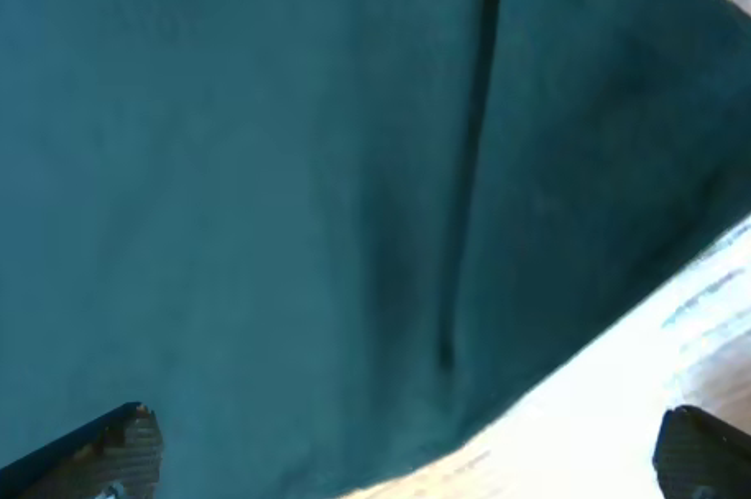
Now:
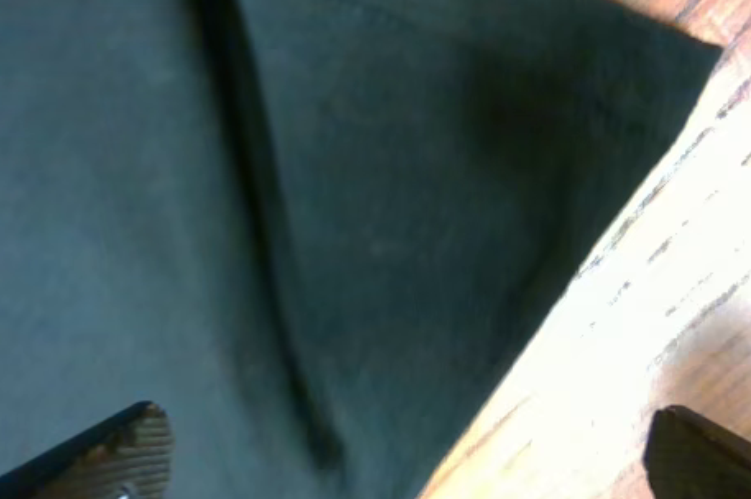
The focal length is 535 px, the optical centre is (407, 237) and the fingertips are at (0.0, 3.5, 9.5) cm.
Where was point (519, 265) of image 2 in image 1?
[651, 242]
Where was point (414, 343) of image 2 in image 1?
[544, 289]
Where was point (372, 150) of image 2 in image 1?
[565, 125]
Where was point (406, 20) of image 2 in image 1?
[628, 32]
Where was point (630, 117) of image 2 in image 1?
out of view
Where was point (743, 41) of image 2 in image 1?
out of view
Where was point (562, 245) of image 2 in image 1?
[695, 232]
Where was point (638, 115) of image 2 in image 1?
out of view
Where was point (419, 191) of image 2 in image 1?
[590, 166]
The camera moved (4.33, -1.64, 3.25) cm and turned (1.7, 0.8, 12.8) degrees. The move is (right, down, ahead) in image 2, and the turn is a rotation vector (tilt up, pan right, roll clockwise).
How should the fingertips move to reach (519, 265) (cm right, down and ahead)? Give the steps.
Same point in image 1: (651, 242)
Lens distortion: small
Without the rotation = (651, 242) rotated by (-1.7, -0.8, -12.8) degrees = (639, 205)
Shift in x = 639 − 519 = 120 px
Pixels from centre = 639 − 407 = 232 px
Depth = (focal length × move right − pixels from centre × move ahead) ÷ shift = (535 × 4.33 − 232 × 3.25) ÷ 120 = (2316.55 − 754) ÷ 120 = 1562.55 ÷ 120 = 13.0 cm
Right of the camera = (x − centre x) × depth ÷ focal length = (519 − 407) × 13.0 ÷ 535 = 2.7 cm
Down from the camera = (y − centre y) × depth ÷ focal length = (265 − 237) × 13.0 ÷ 535 = 0.7 cm
Offset = (right, down, depth) − fingertips = (2.7, 0.7, 13.0) − (0.0, 3.5, 9.5) = (2.7, -2.8, 3.5) cm
Between the fingers? no
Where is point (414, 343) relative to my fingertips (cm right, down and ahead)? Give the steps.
Same point in image 1: (544, 289)
Lens distortion: small
Without the rotation = (544, 289) rotated by (-1.7, -0.8, -12.8) degrees = (546, 274)
Shift in x = 546 − 414 = 132 px
Pixels from centre = 546 − 407 = 139 px
Depth = (focal length × move right − pixels from centre × move ahead) ÷ shift = (535 × 4.33 − 139 × 3.25) ÷ 132 = (2316.55 − 451.75) ÷ 132 = 1864.8 ÷ 132 = 14.1 cm
Right of the camera = (x − centre x) × depth ÷ focal length = (414 − 407) × 14.1 ÷ 535 = 0.2 cm
Down from the camera = (y − centre y) × depth ÷ focal length = (343 − 237) × 14.1 ÷ 535 = 2.8 cm
Offset = (right, down, depth) − fingertips = (0.2, 2.8, 14.1) − (0.0, 3.5, 9.5) = (0.2, -0.7, 4.6) cm
Between the fingers? no
